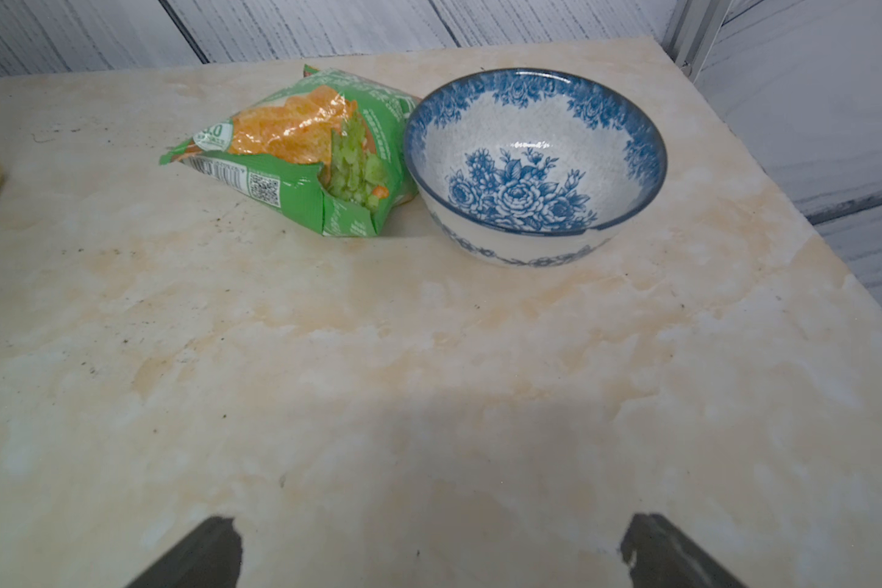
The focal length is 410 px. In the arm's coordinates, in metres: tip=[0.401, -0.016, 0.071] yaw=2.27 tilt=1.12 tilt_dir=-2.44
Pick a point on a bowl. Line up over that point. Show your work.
Bowl: at (536, 161)
Going straight down, the gripper lands at: (437, 557)
Offset right in the image ~ 0.056 m
Offset up in the image ~ 0.177 m
Image right, in the arm's axes = (cos(yaw), sin(yaw)) = (cos(2.27), sin(2.27)) = (-0.644, 0.765)
Image up, in the arm's axes = (-sin(yaw), cos(yaw)) = (-0.765, -0.644)
Move = offset right * image right + offset up * image up = 0.056 * (-0.644, 0.765) + 0.177 * (-0.765, -0.644) = (-0.171, -0.071) m
New position = tip + move = (0.401, -0.016) + (-0.171, -0.071) = (0.230, -0.087) m
Distance to move = sqrt((-0.171)**2 + (-0.071)**2) = 0.185 m
Already lined up (within 0.02 m)? 0.185 >= 0.02, so no
